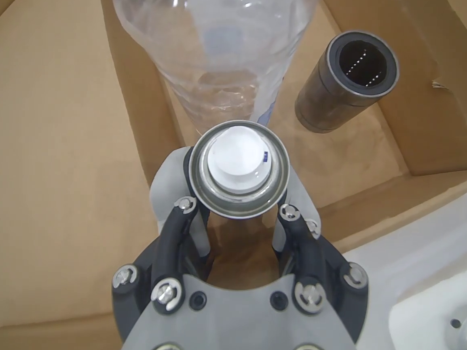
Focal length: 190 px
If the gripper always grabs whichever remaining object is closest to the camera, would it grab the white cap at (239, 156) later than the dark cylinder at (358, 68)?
no
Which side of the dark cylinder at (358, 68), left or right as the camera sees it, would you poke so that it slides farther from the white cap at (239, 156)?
left
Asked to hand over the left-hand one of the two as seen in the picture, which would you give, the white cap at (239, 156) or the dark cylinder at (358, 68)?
the white cap
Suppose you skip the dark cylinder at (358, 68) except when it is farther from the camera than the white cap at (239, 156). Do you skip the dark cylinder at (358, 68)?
no
